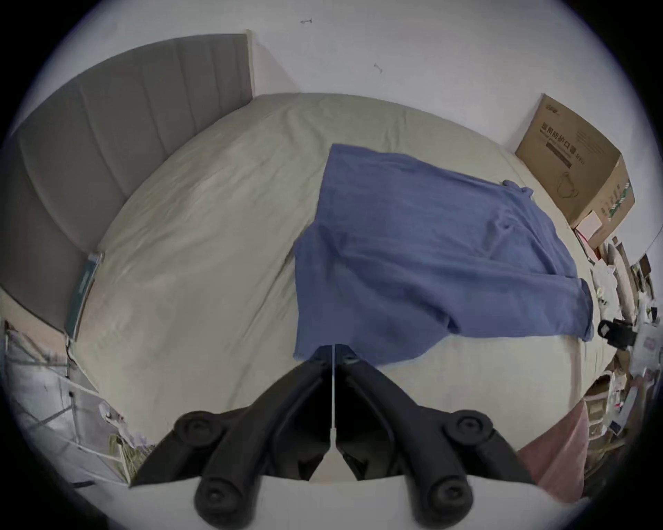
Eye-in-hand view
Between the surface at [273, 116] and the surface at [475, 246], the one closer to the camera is the surface at [475, 246].
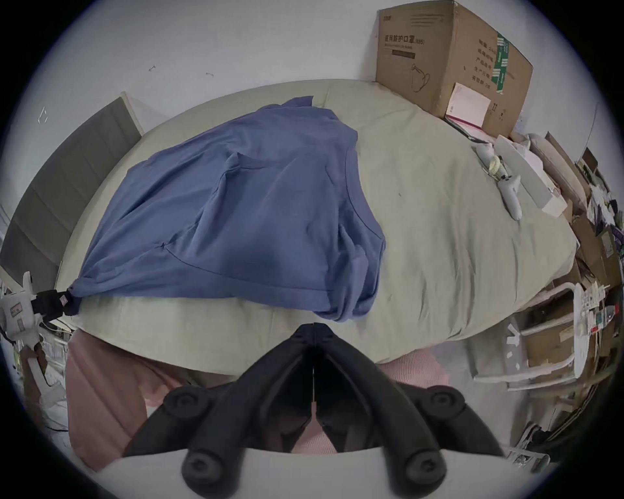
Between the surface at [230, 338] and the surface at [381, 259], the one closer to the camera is the surface at [230, 338].
